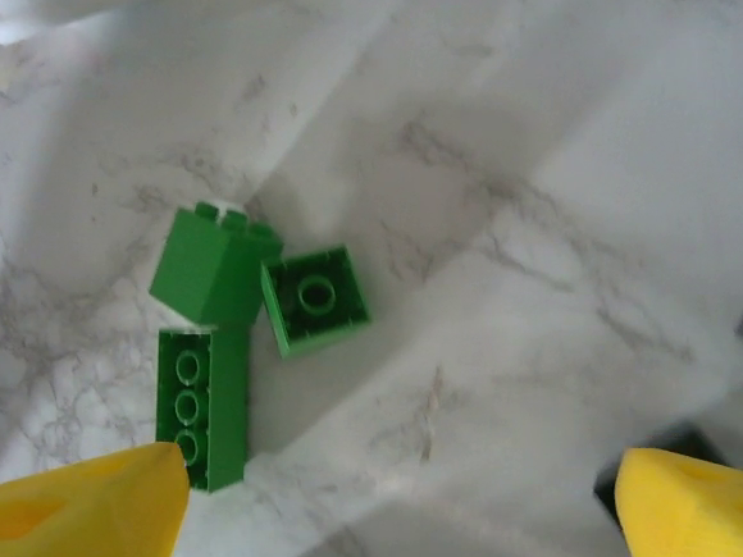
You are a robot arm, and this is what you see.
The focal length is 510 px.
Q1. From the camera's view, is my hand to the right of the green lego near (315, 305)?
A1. Yes

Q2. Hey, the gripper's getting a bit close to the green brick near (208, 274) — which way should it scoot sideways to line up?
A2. Left

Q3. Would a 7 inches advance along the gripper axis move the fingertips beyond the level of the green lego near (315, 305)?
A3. Yes

